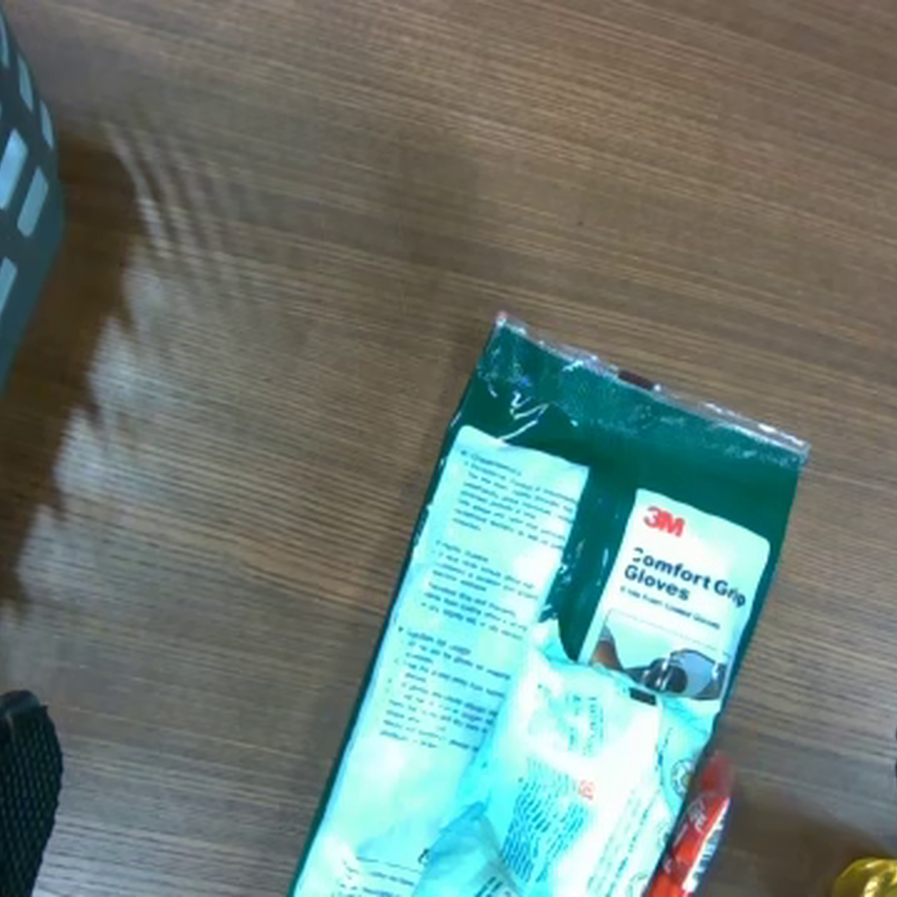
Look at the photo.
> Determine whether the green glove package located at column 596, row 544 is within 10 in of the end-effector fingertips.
Yes.
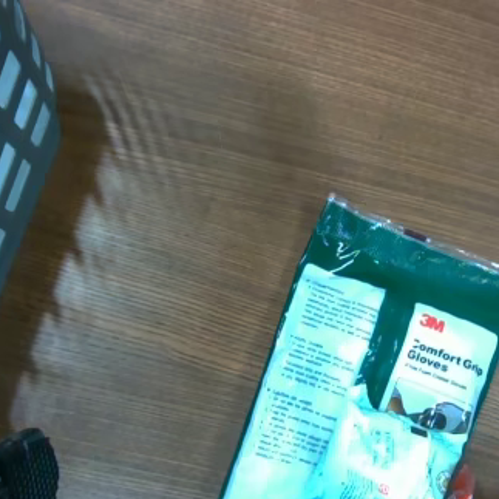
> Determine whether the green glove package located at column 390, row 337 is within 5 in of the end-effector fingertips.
No.
